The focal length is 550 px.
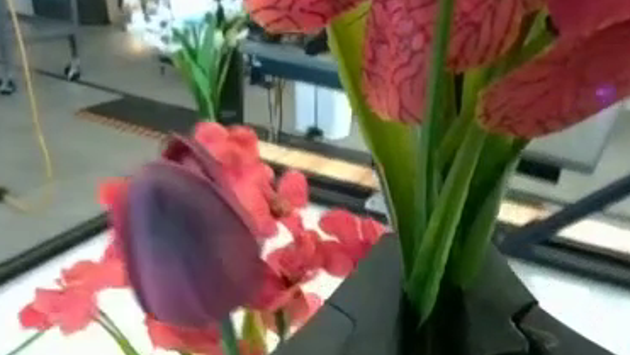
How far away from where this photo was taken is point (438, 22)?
73 millimetres

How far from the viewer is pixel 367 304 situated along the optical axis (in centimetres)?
7.4

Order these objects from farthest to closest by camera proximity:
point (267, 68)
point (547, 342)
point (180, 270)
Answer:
1. point (267, 68)
2. point (180, 270)
3. point (547, 342)

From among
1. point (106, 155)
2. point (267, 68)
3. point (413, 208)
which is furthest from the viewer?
point (106, 155)

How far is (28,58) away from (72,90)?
81.7 cm

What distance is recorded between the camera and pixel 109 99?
3.951 metres

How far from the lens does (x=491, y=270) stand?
84 millimetres

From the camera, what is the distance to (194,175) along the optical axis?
0.476 feet

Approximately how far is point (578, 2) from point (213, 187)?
10.2 centimetres

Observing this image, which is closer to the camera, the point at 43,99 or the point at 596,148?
the point at 596,148

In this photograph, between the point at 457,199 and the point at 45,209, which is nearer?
the point at 457,199

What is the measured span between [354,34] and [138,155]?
10.539ft

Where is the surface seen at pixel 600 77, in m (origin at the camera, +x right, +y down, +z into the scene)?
(0.038, -0.013, 0.070)

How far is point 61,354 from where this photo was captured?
1.811 feet

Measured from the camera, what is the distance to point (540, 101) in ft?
0.234

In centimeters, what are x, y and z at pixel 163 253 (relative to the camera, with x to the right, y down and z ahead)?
(-3.8, 1.9, 14.3)

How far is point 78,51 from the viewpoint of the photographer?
4916mm

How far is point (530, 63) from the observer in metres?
0.070

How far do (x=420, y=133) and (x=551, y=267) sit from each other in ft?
2.312

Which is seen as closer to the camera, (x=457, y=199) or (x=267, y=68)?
(x=457, y=199)

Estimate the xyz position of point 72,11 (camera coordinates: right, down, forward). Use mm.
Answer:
(-1857, -1284, 4354)

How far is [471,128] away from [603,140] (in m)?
1.070

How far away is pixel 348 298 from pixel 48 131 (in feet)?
12.049
